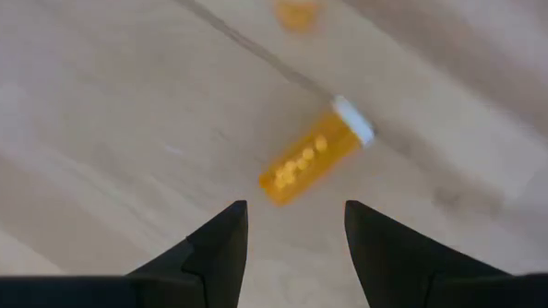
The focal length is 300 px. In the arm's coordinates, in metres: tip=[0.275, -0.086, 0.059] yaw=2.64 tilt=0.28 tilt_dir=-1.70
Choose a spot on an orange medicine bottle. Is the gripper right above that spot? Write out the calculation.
Orange medicine bottle: pixel (314, 160)
Where the gripper would land: (299, 191)
Offset right in the picture: about 0.007 m
Offset up in the picture: about 0.016 m
Picture right, in the arm's axes = (cos(yaw), sin(yaw)) = (cos(2.64), sin(2.64)) = (-0.877, 0.481)
Picture up, in the arm's axes = (-sin(yaw), cos(yaw)) = (-0.481, -0.877)
Move = offset right * picture right + offset up * picture up = 0.007 * (-0.877, 0.481) + 0.016 * (-0.481, -0.877) = (-0.014, -0.011) m
New position = tip + move = (0.275, -0.086) + (-0.014, -0.011) = (0.261, -0.097) m
Length of the move = sqrt((-0.014)^2 + (-0.011)^2) = 0.018 m
Lined up (within 0.02 m)? 0.018 < 0.02, so yes
